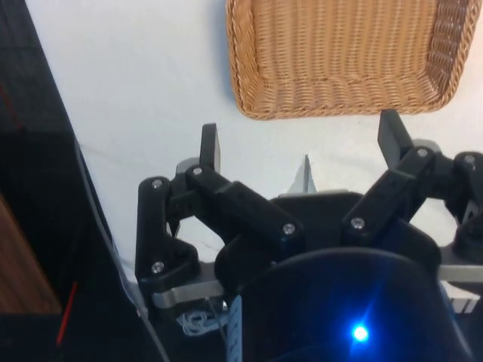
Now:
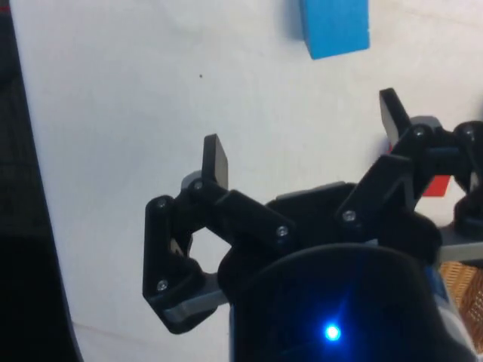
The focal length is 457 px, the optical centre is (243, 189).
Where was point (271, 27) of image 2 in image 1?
out of view
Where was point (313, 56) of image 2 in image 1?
out of view
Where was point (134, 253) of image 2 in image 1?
[109, 38]
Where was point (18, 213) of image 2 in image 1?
[46, 106]
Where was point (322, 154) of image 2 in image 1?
out of view
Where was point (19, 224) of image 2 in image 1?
[50, 117]
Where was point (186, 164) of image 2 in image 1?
out of view
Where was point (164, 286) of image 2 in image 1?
moved
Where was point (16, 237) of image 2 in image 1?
[49, 131]
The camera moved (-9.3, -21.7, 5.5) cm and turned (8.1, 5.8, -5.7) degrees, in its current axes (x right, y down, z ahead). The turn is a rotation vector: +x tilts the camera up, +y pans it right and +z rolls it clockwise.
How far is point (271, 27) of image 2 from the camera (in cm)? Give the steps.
Match in image 1: out of view, so can't triangulate
Depth: about 41.8 cm
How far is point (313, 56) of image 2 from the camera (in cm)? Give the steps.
Match in image 1: out of view, so can't triangulate
Depth: about 38.2 cm
